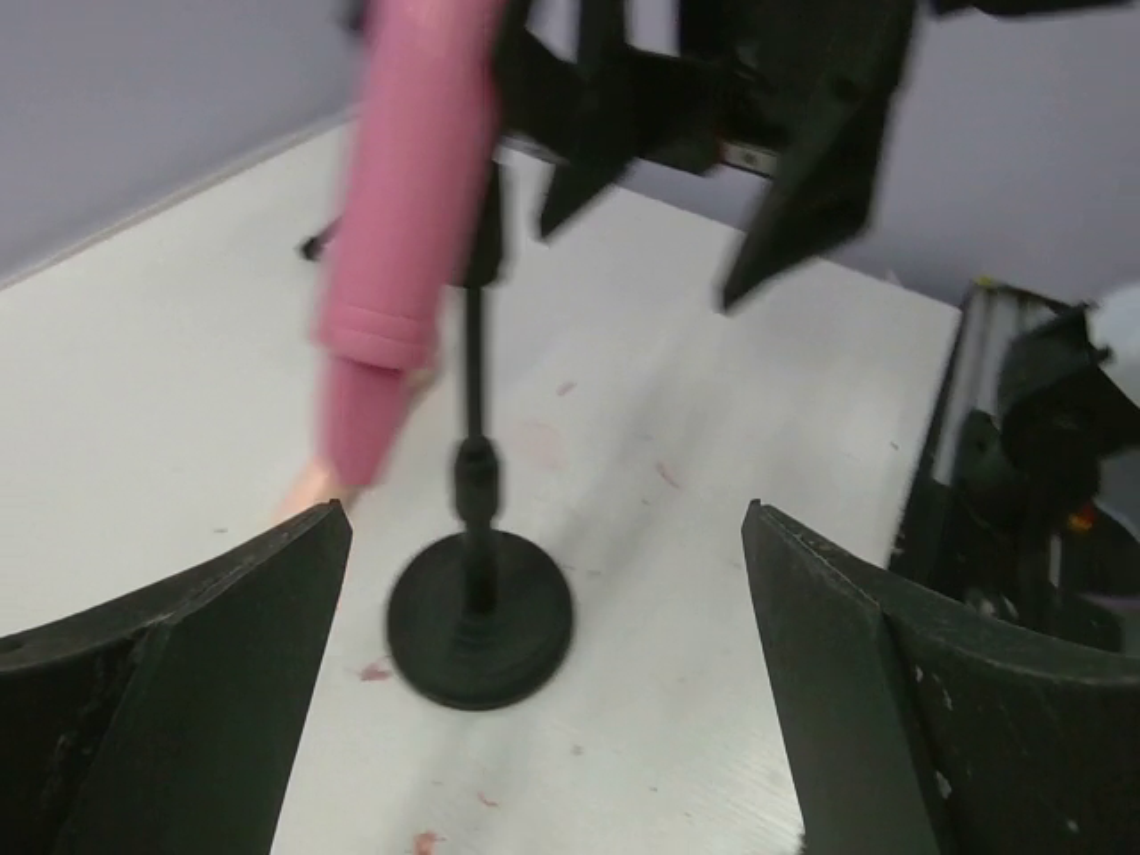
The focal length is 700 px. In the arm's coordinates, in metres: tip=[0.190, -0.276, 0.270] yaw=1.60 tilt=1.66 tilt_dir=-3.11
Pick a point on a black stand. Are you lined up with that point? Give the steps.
Black stand: pixel (481, 606)
Where the gripper would land if it went straight down: (532, 851)
Gap right in the picture ≈ -0.033 m
Gap up in the picture ≈ 0.116 m
Picture right, in the arm's axes = (cos(yaw), sin(yaw)) = (cos(1.60), sin(1.60)) = (-0.029, 1.000)
Picture up, in the arm's axes = (-sin(yaw), cos(yaw)) = (-1.000, -0.029)
Move = gap right × picture right + gap up × picture up = -0.033 × (-0.029, 1.000) + 0.116 × (-1.000, -0.029) = (-0.115, -0.036) m
Goal = tip + move = (0.190, -0.276) + (-0.115, -0.036) = (0.075, -0.312) m
Length of the move = √((-0.115)² + (-0.036)²) = 0.121 m
Lined up (within 0.02 m)? 0.121 ≥ 0.02, so no
